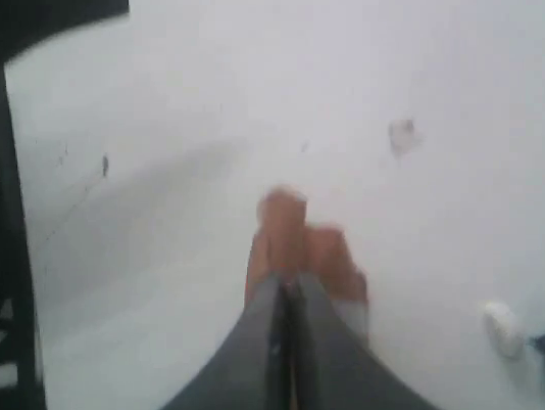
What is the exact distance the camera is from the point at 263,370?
79mm

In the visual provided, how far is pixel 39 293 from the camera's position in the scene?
0.368 meters

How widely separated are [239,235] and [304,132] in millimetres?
87

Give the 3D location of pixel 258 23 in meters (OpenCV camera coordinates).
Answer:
(-0.011, -0.142, 0.388)

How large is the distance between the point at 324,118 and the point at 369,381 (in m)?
0.299

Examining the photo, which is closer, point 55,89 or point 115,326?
point 115,326

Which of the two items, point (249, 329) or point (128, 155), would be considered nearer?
point (249, 329)

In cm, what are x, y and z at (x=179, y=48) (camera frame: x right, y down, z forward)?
(-7.4, -12.4, 39.7)

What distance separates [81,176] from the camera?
386 millimetres

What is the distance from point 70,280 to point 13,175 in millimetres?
97

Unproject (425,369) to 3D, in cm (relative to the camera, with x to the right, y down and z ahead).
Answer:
(9.1, 9.8, 30.7)

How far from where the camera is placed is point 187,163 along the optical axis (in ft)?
1.221

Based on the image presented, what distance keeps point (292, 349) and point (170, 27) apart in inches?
14.12

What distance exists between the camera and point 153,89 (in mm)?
393

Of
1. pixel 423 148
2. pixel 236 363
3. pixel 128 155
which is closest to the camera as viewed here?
pixel 236 363

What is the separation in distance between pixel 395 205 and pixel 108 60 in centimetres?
25.5

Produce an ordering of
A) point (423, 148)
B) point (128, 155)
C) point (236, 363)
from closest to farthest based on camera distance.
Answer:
point (236, 363), point (423, 148), point (128, 155)

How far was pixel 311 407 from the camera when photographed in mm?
72

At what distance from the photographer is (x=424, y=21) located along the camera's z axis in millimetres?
360

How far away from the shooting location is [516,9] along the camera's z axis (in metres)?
0.349

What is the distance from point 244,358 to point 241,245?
26.7 cm

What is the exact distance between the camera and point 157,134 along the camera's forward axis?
383 mm

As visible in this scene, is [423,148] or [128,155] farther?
[128,155]
